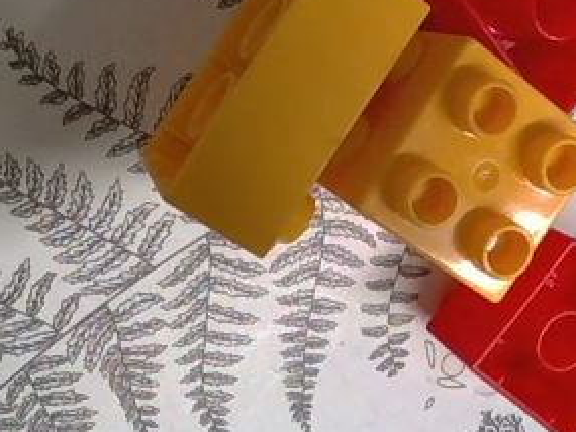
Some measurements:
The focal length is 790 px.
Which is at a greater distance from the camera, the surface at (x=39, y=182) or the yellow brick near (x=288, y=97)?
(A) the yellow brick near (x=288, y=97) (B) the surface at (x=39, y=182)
B

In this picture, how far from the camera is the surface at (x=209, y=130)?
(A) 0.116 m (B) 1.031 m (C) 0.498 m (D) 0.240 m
A

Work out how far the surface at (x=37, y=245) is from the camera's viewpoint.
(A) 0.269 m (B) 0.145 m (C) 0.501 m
B

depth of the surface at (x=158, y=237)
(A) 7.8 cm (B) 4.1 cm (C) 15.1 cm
C

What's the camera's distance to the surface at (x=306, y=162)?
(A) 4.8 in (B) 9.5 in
A

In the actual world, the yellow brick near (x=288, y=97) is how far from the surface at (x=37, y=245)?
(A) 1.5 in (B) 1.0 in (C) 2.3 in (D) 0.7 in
C

